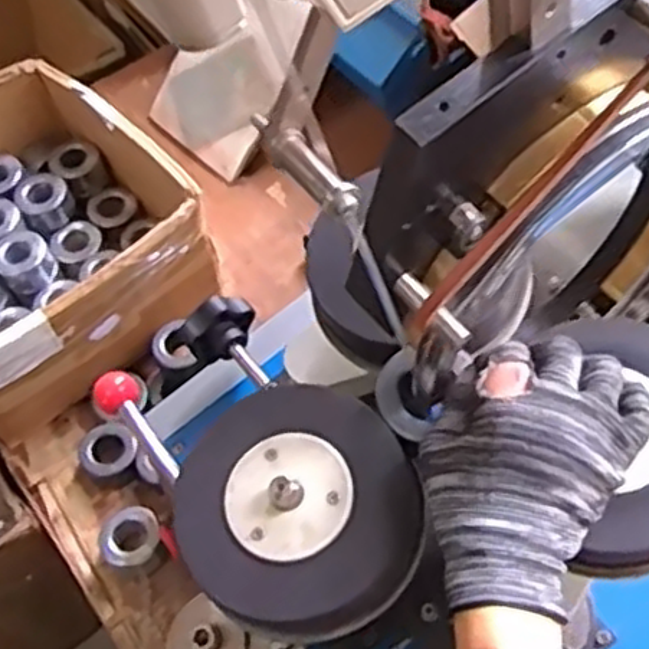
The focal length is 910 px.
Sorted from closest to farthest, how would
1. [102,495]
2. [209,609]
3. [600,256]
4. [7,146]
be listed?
[209,609], [600,256], [102,495], [7,146]

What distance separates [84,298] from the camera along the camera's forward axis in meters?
0.90

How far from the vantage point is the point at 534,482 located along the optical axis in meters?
0.42

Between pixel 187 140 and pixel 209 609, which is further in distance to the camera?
pixel 187 140

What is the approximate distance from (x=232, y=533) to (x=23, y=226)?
0.69 m

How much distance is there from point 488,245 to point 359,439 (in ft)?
0.45

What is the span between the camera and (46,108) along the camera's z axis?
1100mm

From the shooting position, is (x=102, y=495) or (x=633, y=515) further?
(x=102, y=495)

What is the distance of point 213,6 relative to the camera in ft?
0.72

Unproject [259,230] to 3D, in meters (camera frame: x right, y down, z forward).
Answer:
(-0.080, -0.115, 1.135)

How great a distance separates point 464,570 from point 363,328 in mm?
177

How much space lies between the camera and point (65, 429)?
1009mm

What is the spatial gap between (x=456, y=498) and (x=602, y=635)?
0.880 feet

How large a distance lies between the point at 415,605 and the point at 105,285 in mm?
472

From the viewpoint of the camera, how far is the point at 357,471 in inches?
19.52

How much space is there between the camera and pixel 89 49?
1473mm

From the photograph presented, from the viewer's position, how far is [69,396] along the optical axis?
97.8 cm

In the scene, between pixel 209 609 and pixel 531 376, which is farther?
pixel 209 609

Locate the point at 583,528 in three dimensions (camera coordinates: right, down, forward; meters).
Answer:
(0.128, 0.102, 0.445)

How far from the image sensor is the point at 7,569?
0.95 m

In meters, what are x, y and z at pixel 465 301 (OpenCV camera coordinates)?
(0.070, -0.011, 0.450)

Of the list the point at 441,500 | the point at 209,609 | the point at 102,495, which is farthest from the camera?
the point at 102,495

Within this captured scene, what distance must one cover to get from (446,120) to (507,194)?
0.230 ft
